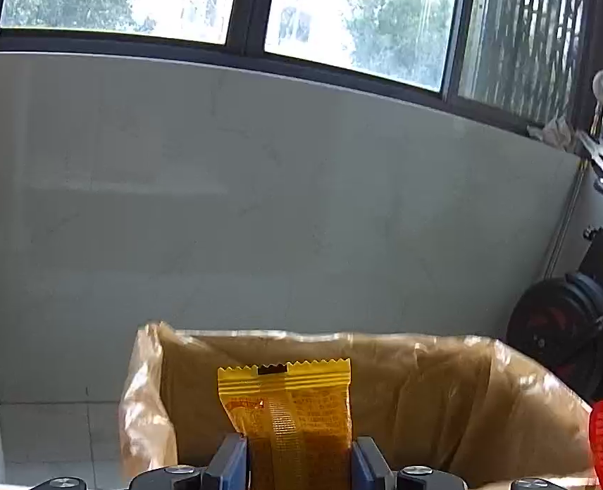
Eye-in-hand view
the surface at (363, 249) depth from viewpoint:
1.64 m
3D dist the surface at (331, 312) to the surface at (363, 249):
0.23 m
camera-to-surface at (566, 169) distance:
1.87 m
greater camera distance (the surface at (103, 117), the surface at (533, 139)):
the surface at (533, 139)
